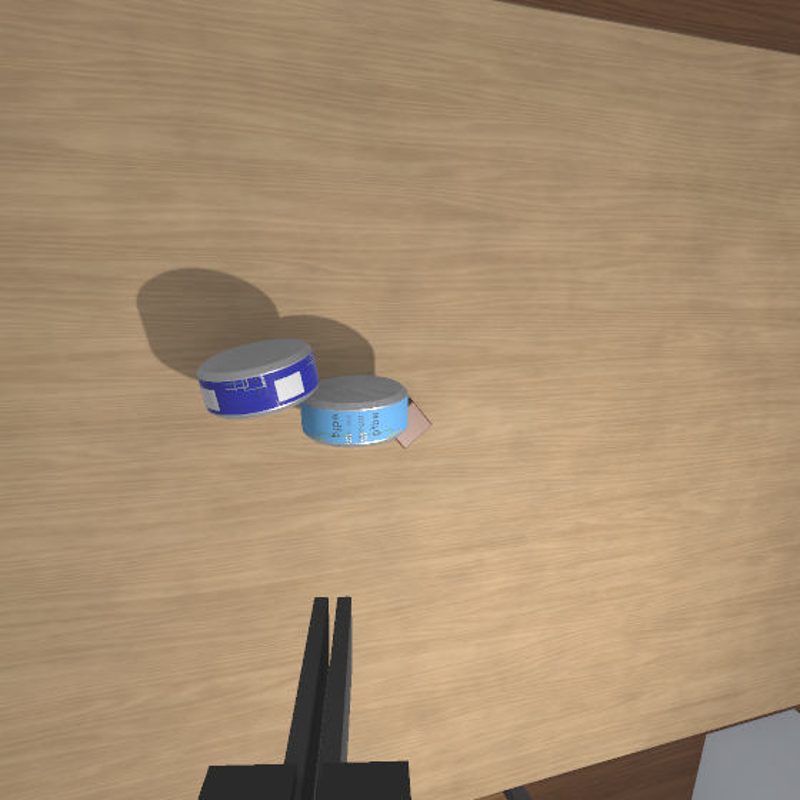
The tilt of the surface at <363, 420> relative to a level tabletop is 7°.
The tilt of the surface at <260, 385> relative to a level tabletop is 4°.
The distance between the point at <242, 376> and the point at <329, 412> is 7.0 cm.
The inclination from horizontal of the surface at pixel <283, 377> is 19°.
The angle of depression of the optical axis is 64°.
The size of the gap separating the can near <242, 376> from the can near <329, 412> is 0.5 cm.
